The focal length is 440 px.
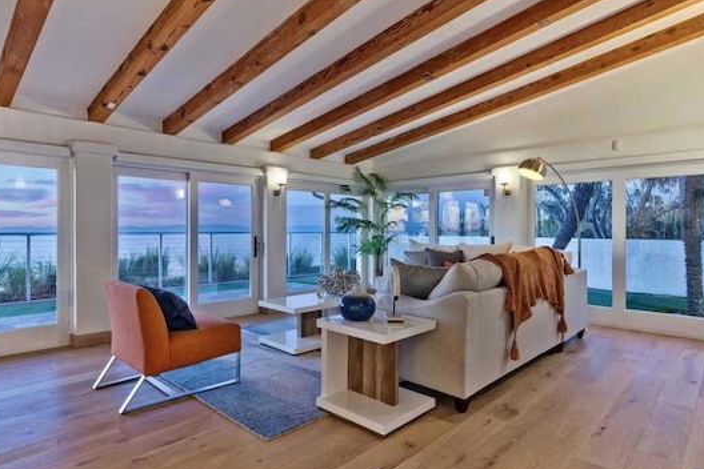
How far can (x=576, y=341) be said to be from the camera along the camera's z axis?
4.55 metres

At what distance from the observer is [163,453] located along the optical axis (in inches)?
87.8

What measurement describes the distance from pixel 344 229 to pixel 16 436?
514 cm

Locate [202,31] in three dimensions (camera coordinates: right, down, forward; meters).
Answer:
(-1.12, -1.51, 3.16)

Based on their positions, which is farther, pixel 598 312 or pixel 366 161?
pixel 366 161

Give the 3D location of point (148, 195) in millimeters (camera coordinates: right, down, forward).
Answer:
(-2277, -441, 4733)

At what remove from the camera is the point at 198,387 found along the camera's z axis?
3120mm

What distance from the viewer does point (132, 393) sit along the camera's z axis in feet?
8.65

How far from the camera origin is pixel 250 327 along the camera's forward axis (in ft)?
16.4

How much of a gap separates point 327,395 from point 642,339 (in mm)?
3626

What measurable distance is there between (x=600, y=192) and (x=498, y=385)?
3.20m

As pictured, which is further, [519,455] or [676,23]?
[676,23]

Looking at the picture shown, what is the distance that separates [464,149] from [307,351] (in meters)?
3.87

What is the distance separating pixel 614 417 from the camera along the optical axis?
9.16 feet

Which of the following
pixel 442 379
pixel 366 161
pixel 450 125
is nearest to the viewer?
pixel 442 379

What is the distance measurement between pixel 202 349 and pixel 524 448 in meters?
2.03

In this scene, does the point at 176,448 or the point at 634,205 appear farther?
the point at 634,205

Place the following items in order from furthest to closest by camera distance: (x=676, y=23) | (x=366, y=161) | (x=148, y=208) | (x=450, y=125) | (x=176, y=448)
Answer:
(x=366, y=161) > (x=450, y=125) > (x=148, y=208) > (x=676, y=23) > (x=176, y=448)

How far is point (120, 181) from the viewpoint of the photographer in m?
4.49

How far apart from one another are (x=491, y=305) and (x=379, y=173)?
4784 millimetres

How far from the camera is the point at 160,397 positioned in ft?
9.56

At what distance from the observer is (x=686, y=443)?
2.50m

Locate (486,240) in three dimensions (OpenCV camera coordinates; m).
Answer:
(1.89, 0.08, 6.34)
